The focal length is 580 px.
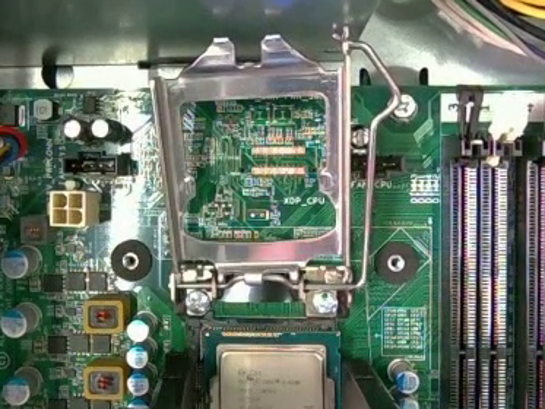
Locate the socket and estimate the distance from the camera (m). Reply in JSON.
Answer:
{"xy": [272, 335], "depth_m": 0.160}

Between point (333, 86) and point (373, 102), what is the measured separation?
28 mm

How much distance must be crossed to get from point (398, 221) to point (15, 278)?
0.364 feet

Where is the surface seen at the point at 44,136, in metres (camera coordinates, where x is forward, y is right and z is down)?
(0.164, -0.066, -0.020)

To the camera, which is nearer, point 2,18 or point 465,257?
point 2,18

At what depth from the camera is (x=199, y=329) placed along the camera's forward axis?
0.534 feet

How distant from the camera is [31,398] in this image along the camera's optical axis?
0.166m

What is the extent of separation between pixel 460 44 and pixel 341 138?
0.185 ft

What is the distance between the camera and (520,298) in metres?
0.160

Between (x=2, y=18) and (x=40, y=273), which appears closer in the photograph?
(x=2, y=18)

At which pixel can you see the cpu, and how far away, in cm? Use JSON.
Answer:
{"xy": [272, 405], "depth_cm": 15.8}

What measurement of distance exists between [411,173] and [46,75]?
0.367 feet

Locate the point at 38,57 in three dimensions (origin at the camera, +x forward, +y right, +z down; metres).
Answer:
(0.160, -0.066, -0.042)

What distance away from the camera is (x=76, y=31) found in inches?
5.33

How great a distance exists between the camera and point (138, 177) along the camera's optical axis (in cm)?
16.4

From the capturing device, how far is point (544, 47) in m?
0.157

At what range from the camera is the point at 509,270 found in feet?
0.529

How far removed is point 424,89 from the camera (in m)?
0.162

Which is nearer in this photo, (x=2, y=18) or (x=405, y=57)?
(x=2, y=18)
